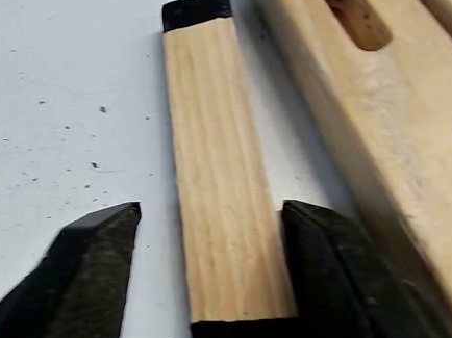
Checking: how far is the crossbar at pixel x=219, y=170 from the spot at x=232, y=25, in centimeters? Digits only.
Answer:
5.9
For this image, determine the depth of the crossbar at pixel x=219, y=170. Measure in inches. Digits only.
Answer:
3.7
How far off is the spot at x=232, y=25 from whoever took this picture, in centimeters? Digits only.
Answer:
11.9
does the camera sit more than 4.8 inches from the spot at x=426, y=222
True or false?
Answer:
false
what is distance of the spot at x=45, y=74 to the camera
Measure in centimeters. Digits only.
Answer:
12.7
